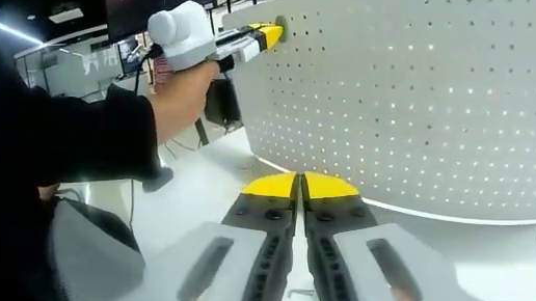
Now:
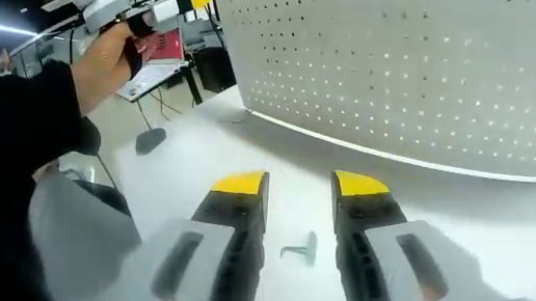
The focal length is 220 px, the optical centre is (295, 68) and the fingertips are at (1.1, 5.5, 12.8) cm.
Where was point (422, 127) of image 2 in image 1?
[425, 171]
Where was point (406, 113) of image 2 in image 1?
[410, 158]
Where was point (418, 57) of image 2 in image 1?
[423, 107]
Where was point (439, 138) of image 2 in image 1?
[441, 181]
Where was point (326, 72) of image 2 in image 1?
[333, 118]
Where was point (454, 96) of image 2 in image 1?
[456, 141]
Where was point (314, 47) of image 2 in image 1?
[322, 94]
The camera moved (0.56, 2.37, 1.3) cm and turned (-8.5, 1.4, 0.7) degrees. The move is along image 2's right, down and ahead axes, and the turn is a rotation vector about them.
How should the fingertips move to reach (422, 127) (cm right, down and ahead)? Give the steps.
Match in image 1: (425, 171)
Lens distortion: too large to triangulate
Estimated depth: about 26.4 cm
Right of the camera: about 17.7 cm
Down from the camera: about 8.2 cm
Offset = (right, down, depth) - fingertips = (17.7, 8.2, 26.4) - (1.1, 5.5, 12.8) = (16.6, 2.7, 13.6) cm
Is that point where the fingertips would close? no
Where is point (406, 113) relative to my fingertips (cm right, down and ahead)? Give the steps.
Match in image 1: (410, 158)
Lens distortion: too large to triangulate
Estimated depth: about 27.4 cm
Right of the camera: about 15.4 cm
Down from the camera: about 6.2 cm
Offset = (right, down, depth) - fingertips = (15.4, 6.2, 27.4) - (1.1, 5.5, 12.8) = (14.3, 0.7, 14.6) cm
Is that point where the fingertips would close? no
